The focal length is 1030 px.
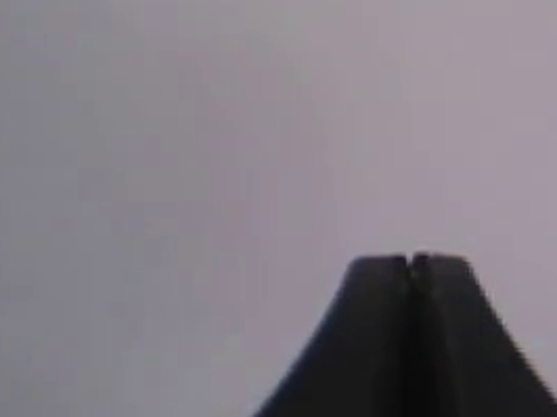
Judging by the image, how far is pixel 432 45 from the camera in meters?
0.365

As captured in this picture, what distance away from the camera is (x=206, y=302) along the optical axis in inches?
14.60

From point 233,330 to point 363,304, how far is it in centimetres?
27.1

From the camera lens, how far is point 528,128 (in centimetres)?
36.9

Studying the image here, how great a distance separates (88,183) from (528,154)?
15.5 centimetres

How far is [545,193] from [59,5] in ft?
0.607

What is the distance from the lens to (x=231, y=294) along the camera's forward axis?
371mm

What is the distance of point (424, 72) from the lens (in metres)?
0.366

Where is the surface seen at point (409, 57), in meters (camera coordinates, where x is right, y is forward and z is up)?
(0.047, 0.366, 0.054)

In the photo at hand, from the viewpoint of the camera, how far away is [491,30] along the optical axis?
1.199 ft

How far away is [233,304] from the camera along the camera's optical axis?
0.371 m

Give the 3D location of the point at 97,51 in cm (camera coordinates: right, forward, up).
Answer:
(-6.3, 36.5, 5.5)

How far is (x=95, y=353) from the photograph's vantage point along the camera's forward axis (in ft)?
1.220

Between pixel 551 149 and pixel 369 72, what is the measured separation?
0.073 metres

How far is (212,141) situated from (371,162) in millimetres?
57

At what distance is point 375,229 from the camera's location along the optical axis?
14.57 inches

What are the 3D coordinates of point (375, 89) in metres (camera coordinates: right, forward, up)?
(0.034, 0.366, 0.042)
